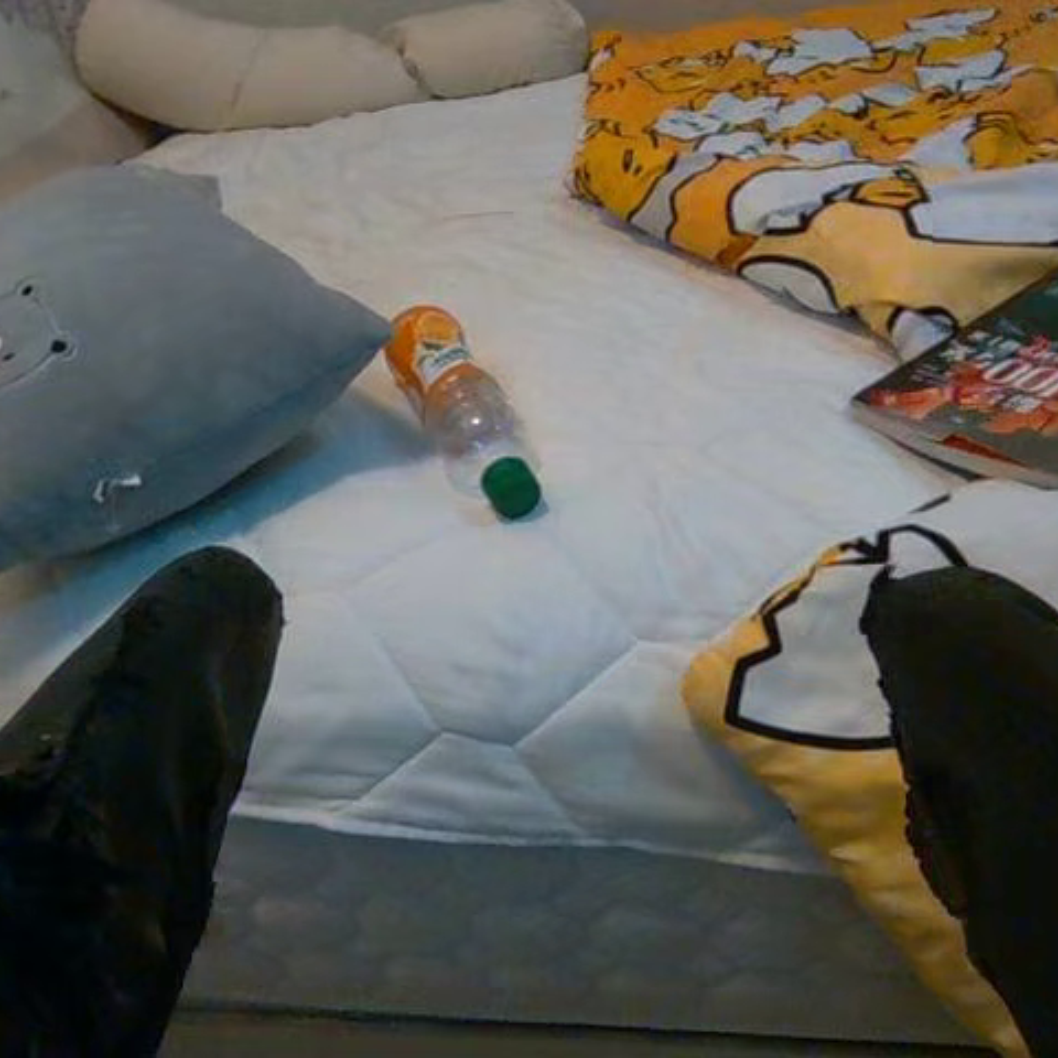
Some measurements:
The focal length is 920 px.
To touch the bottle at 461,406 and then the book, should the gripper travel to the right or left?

Right.

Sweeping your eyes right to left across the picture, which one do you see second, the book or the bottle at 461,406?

The bottle.

